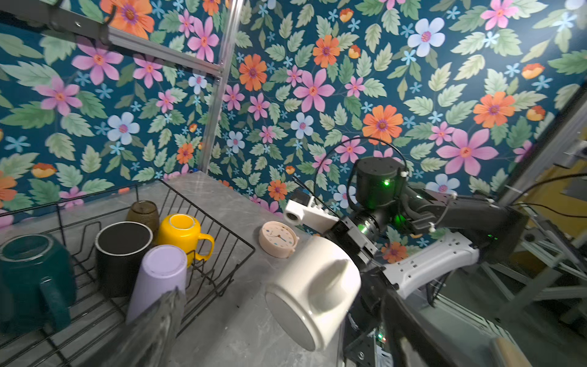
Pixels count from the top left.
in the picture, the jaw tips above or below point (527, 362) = above
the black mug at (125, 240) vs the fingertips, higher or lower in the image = higher
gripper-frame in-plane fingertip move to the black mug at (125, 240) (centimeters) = left by 26.6; down by 14.9
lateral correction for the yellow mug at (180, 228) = left
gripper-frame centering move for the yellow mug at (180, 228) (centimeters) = left by 20.1; down by 17.1
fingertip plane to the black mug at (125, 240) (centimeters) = 22.0
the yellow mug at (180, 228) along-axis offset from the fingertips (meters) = 0.278
